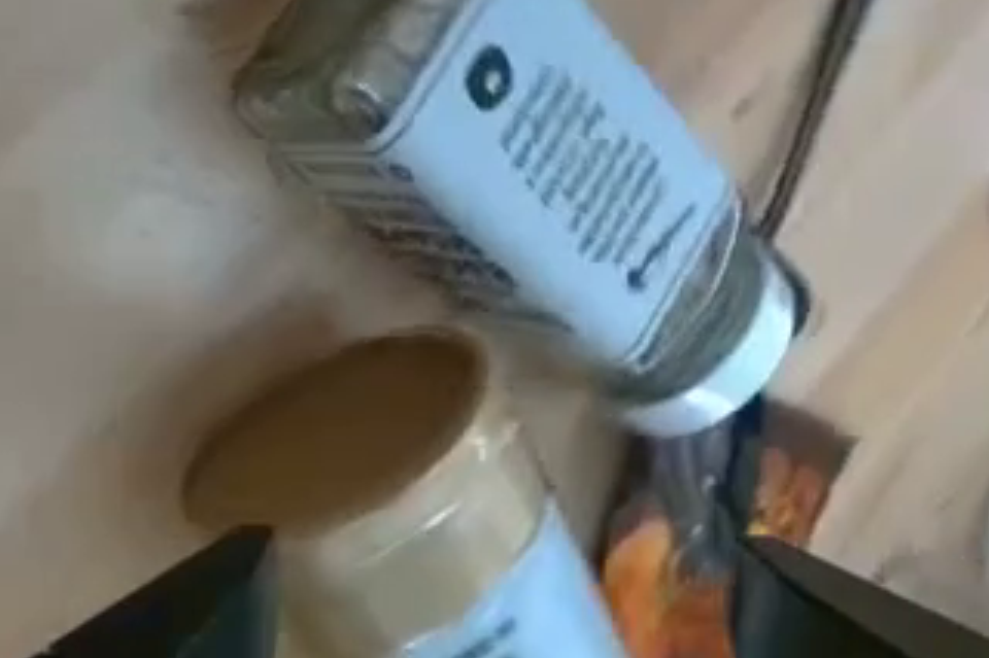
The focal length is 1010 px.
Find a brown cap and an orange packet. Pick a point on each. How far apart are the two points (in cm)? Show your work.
Brown cap: pixel (341, 437), depth: about 16.7 cm
Orange packet: pixel (678, 628), depth: about 25.0 cm
Offset across the image: about 9.3 cm
Depth offset = 25.0 - 16.7 = 8.3 cm
Total distance = sqrt(offset across the image^2 + depth offset^2) = sqrt(9.3^2 + 8.3^2) = 12.5 cm
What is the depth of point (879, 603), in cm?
8.5
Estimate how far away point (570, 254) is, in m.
0.17
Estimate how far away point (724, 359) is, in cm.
19.3
